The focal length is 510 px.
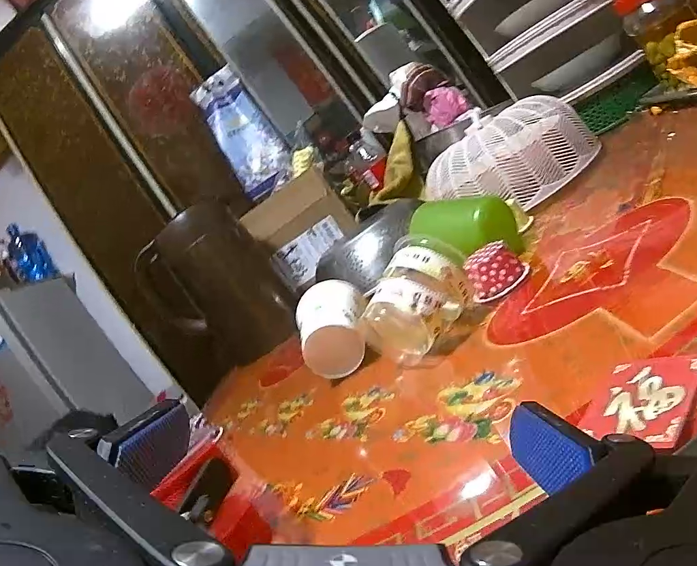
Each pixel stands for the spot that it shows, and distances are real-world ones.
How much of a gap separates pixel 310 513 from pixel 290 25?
1.38 m

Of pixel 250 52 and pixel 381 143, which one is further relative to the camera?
pixel 250 52

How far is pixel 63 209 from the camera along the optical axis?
1.39 meters

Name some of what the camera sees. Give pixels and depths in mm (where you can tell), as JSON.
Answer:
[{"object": "green cup", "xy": [465, 225], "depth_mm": 431}, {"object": "white mesh cover", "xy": [514, 153]}, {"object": "red card", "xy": [646, 398], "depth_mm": 182}, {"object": "dotted cup", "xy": [495, 273], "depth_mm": 375}, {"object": "jar", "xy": [415, 299], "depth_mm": 350}, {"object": "paper cup", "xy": [331, 330], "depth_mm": 432}]

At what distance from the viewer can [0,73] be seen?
1.30 m

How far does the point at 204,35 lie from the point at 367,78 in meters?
0.50

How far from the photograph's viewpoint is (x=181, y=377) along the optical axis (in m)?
1.49

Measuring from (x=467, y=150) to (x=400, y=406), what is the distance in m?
0.33

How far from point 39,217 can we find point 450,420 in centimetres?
220.2

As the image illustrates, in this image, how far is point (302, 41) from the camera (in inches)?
52.72

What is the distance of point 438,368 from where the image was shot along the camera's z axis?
348mm

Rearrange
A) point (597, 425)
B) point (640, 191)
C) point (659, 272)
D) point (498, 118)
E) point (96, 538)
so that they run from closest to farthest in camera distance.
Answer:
point (96, 538), point (597, 425), point (659, 272), point (640, 191), point (498, 118)

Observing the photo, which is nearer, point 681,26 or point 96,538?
point 96,538

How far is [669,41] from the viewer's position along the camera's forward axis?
0.44 meters

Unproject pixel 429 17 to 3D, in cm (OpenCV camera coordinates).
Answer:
(23.3, -76.6, 130.9)

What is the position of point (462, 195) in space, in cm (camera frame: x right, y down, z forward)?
(12.5, -9.7, 54.3)

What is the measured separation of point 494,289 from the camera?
377 millimetres

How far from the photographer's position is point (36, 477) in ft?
0.25
